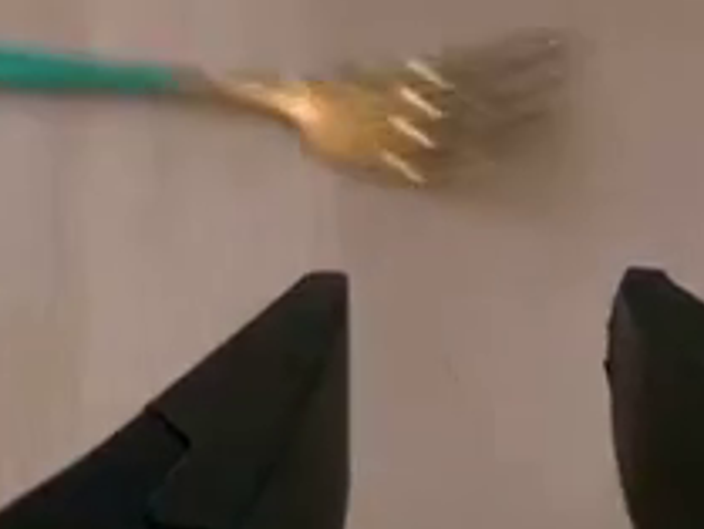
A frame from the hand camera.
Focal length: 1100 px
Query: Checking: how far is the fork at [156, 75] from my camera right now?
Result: 8.2 inches, roughly.
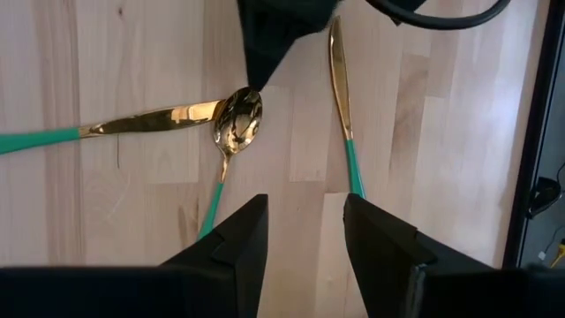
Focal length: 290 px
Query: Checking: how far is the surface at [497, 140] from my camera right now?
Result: 17.1 inches, roughly.
